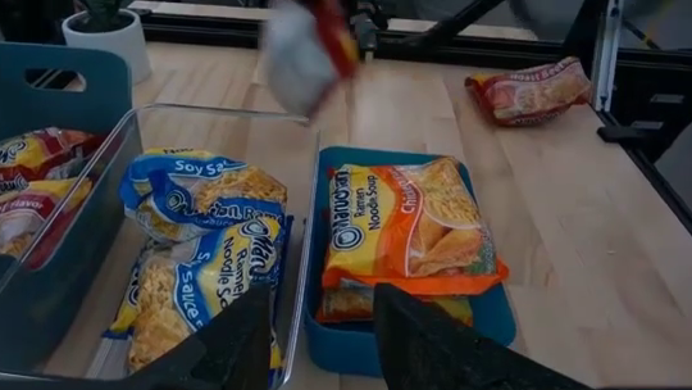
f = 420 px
Operator: Tell me the distance between the camera and the yellow-and-blue Maruchan packet @ [192, 191].
Robot: About 29.5 cm.
Operator: Please tell me the depth of the orange-and-yellow packet @ [411, 243] as seen from the camera.
Robot: About 27.8 cm.
Operator: Any idea how far the orange-and-yellow packet @ [411, 243] is from the yellow-and-blue Maruchan packet @ [192, 191]?
Robot: About 15.6 cm.
Operator: How long is the yellow-and-blue Maruchan packet @ [192, 191] in actual size?
Robot: About 11.3 cm.
